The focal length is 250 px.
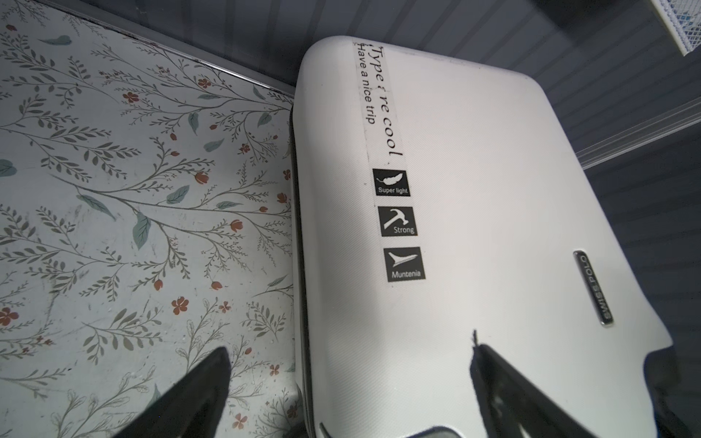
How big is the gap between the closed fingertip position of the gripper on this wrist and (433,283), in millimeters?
85

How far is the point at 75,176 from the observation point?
0.876 feet

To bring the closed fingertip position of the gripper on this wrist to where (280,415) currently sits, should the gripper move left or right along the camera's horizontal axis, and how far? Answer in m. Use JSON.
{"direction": "left", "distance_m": 0.082}

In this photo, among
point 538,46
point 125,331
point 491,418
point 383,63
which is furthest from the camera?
point 538,46

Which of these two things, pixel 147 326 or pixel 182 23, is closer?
pixel 147 326

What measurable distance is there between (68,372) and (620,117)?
98.8 centimetres

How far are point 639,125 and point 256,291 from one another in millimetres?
882

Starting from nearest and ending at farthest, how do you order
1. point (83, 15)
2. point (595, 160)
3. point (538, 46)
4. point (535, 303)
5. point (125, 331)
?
1. point (535, 303)
2. point (125, 331)
3. point (83, 15)
4. point (538, 46)
5. point (595, 160)

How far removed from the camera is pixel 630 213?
1.930ft

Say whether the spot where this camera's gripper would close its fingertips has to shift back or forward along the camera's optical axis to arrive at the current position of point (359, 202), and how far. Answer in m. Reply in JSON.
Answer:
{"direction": "forward", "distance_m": 0.066}

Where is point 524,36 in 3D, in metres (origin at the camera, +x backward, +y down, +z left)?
(-0.390, -0.272, -0.276)

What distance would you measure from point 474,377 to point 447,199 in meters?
0.11

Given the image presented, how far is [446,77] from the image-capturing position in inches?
8.76

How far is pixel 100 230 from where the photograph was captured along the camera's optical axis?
263 millimetres

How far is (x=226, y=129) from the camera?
36.3 centimetres

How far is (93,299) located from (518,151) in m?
0.43

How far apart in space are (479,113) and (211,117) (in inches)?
13.79

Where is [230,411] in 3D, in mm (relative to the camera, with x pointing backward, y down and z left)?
(-268, 196, 132)

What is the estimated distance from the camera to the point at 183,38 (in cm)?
39.2

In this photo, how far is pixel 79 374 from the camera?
226 millimetres

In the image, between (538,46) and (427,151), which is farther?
(538,46)

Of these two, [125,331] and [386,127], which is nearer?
[386,127]

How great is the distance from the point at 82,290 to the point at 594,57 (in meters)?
0.78

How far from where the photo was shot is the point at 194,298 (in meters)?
0.28

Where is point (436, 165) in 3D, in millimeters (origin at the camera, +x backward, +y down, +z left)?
(-186, -38, -65)

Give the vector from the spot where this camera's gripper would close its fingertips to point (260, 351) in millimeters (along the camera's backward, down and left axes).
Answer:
(-203, 98, 109)

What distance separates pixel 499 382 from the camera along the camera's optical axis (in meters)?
0.08
